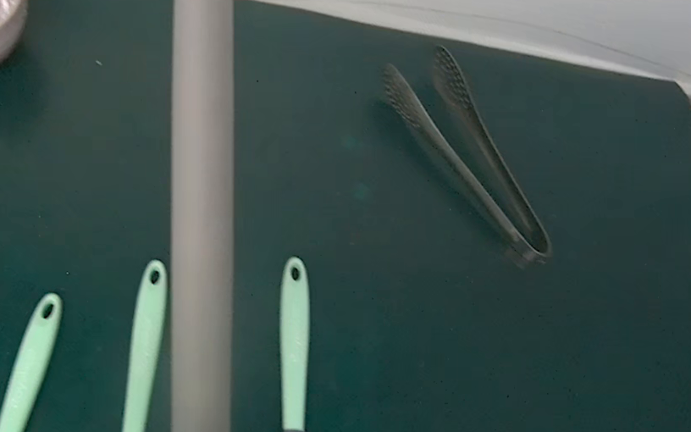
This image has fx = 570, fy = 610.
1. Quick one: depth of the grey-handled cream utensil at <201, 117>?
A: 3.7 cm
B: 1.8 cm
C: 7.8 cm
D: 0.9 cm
C
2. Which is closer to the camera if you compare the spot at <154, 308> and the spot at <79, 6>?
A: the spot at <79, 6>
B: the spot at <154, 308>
B
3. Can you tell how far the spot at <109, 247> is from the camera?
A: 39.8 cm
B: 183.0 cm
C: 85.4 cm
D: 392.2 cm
A
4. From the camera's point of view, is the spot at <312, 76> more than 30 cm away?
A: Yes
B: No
A
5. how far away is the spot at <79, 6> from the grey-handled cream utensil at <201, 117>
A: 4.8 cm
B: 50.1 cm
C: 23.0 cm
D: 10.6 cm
B
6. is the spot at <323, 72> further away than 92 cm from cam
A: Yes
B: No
B
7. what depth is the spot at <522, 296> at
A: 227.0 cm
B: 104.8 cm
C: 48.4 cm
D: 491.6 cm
C
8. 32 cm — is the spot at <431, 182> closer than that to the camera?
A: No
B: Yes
A
